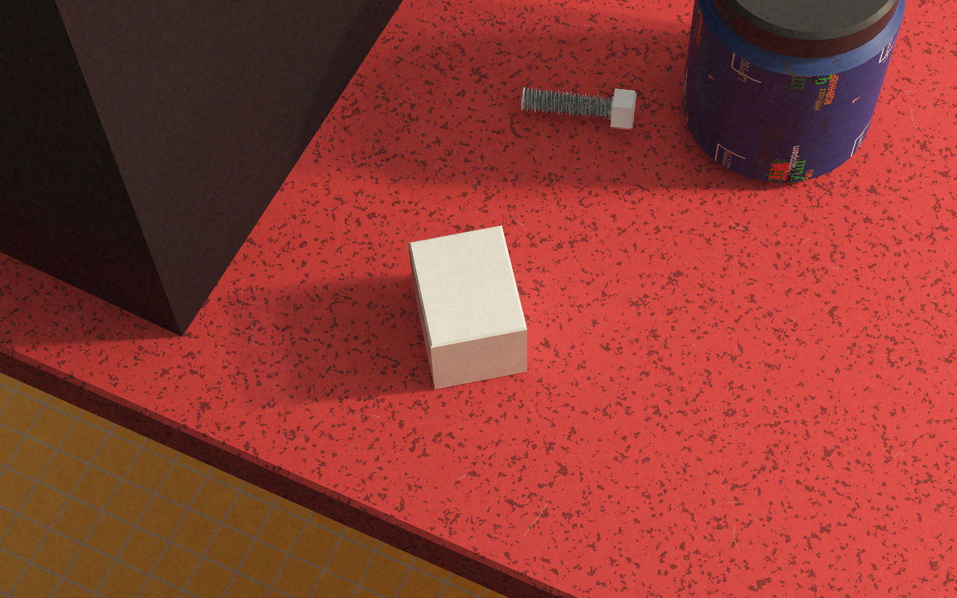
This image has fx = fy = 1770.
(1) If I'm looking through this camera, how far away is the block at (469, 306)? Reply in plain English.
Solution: The camera is 652 mm from the block at (469, 306).
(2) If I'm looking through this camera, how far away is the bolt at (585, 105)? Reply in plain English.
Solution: The camera is 724 mm from the bolt at (585, 105).
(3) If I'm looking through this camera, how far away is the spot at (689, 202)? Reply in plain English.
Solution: The camera is 714 mm from the spot at (689, 202).
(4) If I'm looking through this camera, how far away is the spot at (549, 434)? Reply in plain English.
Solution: The camera is 667 mm from the spot at (549, 434).
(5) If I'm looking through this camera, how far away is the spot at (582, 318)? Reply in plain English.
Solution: The camera is 690 mm from the spot at (582, 318).
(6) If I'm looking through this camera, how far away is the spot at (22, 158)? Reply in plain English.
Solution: The camera is 616 mm from the spot at (22, 158).
